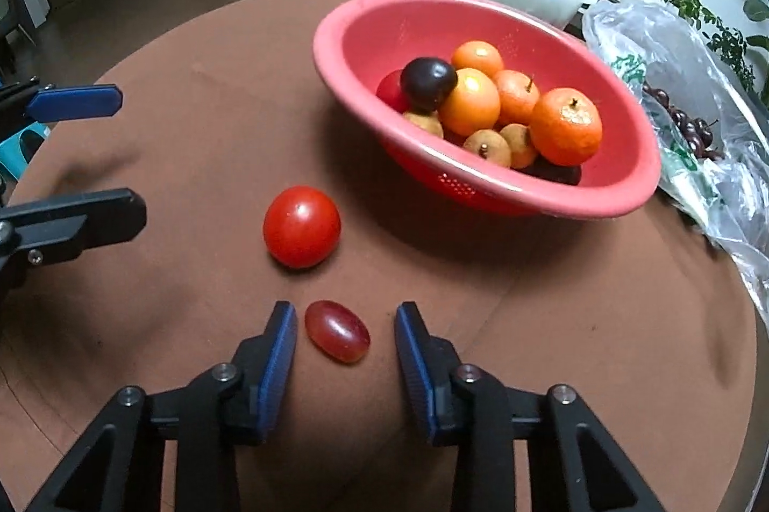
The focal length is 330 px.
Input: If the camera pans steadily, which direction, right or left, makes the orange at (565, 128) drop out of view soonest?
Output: left
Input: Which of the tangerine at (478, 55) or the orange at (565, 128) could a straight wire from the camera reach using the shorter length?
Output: the orange
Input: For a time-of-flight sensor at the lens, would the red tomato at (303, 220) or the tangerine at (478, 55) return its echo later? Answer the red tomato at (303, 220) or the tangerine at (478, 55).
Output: the tangerine
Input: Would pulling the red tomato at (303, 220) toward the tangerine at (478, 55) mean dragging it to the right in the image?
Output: yes
